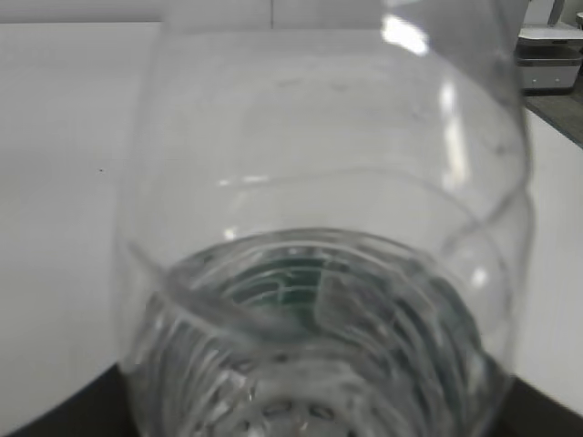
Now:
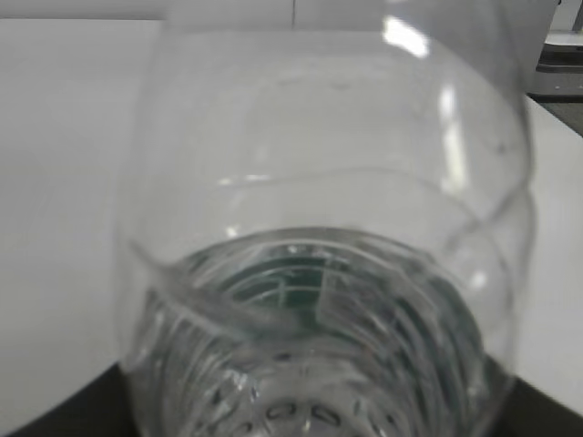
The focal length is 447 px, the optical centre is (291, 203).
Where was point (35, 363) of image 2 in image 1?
[19, 375]
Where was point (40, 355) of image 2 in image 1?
[23, 366]
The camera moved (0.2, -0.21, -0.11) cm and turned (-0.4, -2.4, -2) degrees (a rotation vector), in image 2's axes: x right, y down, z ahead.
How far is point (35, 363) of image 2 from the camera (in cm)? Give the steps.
In image 1: (19, 375)
Lens distortion: small
With the camera's turn undone = (19, 375) rotated by (0.4, 2.4, 2) degrees = (39, 358)
Parallax in y = 358 - 363 = -5 px, too small to triangulate
Estimated depth: about 16.4 cm
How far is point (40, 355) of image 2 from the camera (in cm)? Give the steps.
In image 1: (23, 366)
Lens distortion: small
With the camera's turn undone = (23, 366) rotated by (0.4, 2.4, 2) degrees = (43, 350)
Parallax in y = 350 - 355 = -5 px, too small to triangulate
Estimated depth: about 16.7 cm
